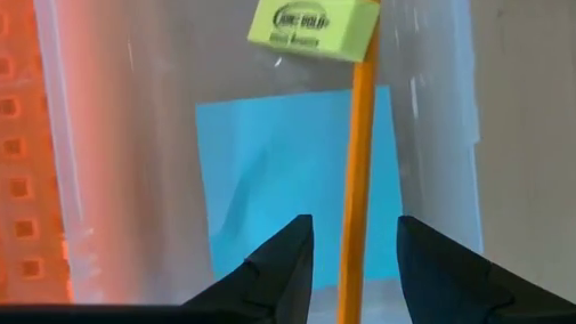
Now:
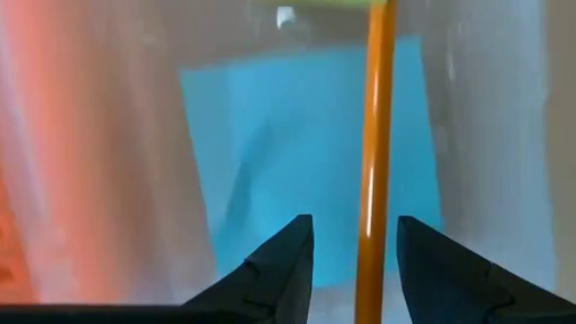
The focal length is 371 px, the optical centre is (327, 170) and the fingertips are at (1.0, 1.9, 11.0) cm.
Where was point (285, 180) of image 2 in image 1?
[276, 196]
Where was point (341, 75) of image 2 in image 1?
[326, 114]
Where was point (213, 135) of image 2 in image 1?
[219, 158]
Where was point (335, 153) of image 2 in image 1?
[318, 175]
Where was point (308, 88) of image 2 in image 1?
[299, 123]
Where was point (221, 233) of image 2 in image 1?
[219, 241]
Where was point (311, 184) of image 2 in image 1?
[298, 199]
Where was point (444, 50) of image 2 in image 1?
[409, 95]
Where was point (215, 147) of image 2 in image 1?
[219, 168]
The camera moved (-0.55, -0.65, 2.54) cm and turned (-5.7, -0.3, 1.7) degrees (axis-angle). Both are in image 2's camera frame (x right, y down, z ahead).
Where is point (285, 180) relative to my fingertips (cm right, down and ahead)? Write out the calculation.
In image 1: (276, 196)
Lens distortion: small
Without the rotation = (276, 196) rotated by (5.7, 0.3, -1.7) degrees = (278, 161)
Shift in y = 161 − 180 = -19 px
Pixels from centre = 161 − 170 = -9 px
Depth = (focal length × move down − pixels from centre × move ahead) / shift = (371 × (-0.65) − (-9) × 2.54) / (-19) = (-241.15 − (-22.86)) / (-19) = -218.29 / (-19) = 11.5 cm
Right of the camera = (x − centre x) × depth / focal length = (285 − 327) × 11.5 / 371 = -1.3 cm
Down from the camera = (y − centre y) × depth / focal length = (180 − 170) × 11.5 / 371 = 0.3 cm
From the fingertips = (right, down, depth) − fingertips = (-1.3, 0.3, 11.5) − (1.0, 1.9, 11.0) = (-2.3, -1.6, 0.5) cm
If I closed now, would that point be between the fingertips? maybe
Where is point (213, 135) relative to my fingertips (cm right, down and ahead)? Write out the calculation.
In image 1: (219, 158)
Lens distortion: small
Without the rotation = (219, 158) rotated by (5.7, 0.3, -1.7) degrees = (219, 124)
Shift in y = 124 − 135 = -11 px
Pixels from centre = 124 − 170 = -46 px
Depth = (focal length × move down − pixels from centre × move ahead) / shift = (371 × (-0.65) − (-46) × 2.54) / (-11) = (-241.15 − (-116.84)) / (-11) = -124.31 / (-11) = 11.3 cm
Right of the camera = (x − centre x) × depth / focal length = (213 − 327) × 11.3 / 371 = -3.5 cm
Down from the camera = (y − centre y) × depth / focal length = (135 − 170) × 11.3 / 371 = -1.1 cm
From the fingertips = (right, down, depth) − fingertips = (-3.5, -1.1, 11.3) − (1.0, 1.9, 11.0) = (-4.5, -3.0, 0.3) cm
If I closed now, would that point be between the fingertips? no
